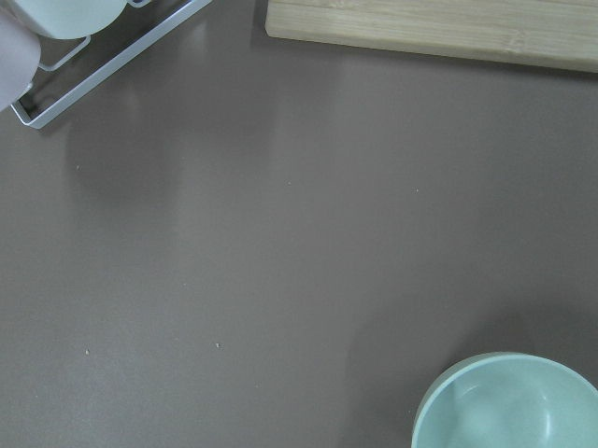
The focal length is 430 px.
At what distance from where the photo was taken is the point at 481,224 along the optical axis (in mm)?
339

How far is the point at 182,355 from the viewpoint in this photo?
0.359 metres

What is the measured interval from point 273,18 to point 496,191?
0.721ft

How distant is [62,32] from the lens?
268 mm

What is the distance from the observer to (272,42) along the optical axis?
351 mm

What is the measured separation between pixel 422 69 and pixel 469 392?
0.255 m

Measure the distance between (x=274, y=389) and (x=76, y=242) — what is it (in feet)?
0.678

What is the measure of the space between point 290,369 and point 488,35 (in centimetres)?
29.9

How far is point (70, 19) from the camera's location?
0.262 meters

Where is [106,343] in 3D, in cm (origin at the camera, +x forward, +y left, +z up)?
(36.5, 16.2, -9.9)

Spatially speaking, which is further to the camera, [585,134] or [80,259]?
[80,259]

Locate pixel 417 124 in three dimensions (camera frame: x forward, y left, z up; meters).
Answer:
(0.342, -0.093, 0.080)

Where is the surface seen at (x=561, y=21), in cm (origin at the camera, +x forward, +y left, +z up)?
(31.8, -19.4, 15.2)

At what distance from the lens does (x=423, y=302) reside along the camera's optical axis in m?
0.343

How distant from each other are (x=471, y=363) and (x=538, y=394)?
0.068 m

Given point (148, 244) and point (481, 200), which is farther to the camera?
point (148, 244)

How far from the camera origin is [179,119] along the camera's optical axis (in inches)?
14.08

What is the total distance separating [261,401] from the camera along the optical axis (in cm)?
35.4

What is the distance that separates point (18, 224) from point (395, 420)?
35.5 cm

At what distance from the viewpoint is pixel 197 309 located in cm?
35.8
